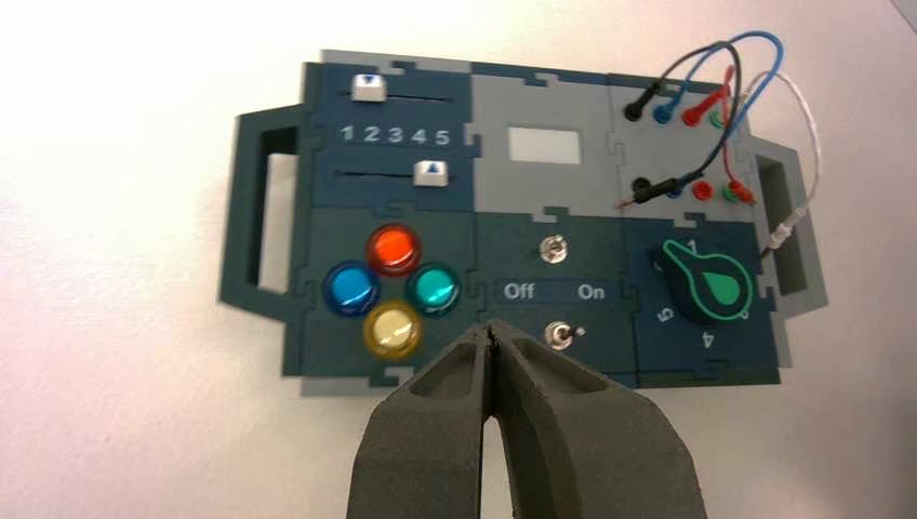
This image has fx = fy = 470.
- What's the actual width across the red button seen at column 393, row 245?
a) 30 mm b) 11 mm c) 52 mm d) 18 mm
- a) 30 mm
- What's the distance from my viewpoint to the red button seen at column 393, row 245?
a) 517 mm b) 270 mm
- b) 270 mm
